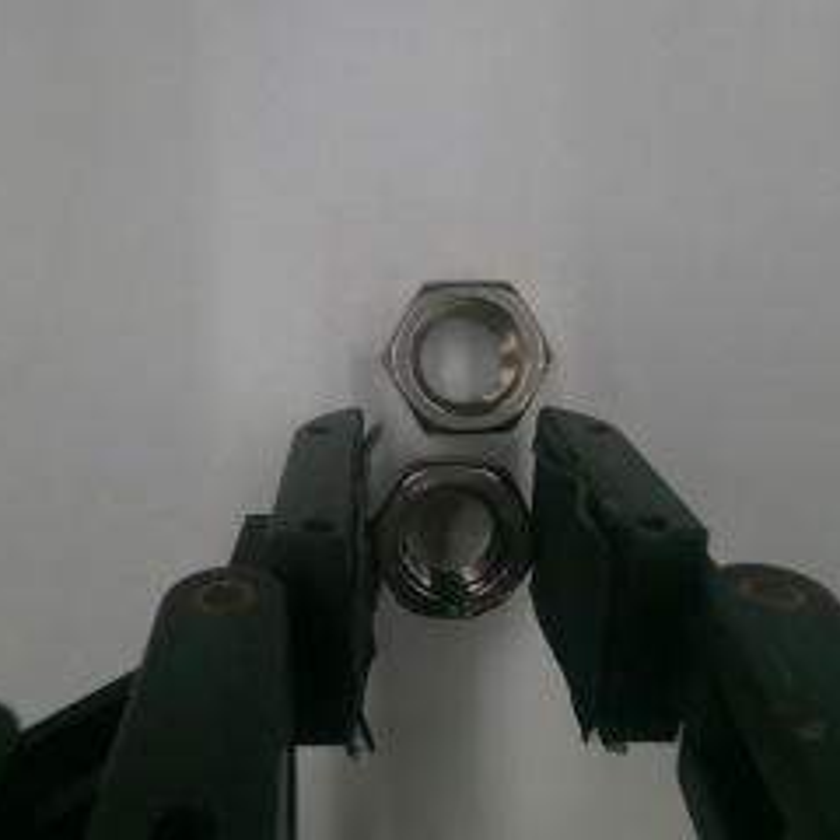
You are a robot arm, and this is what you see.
Can I get the width of the small steel hex nut at (481,302) in centimeters?
=> 2.1
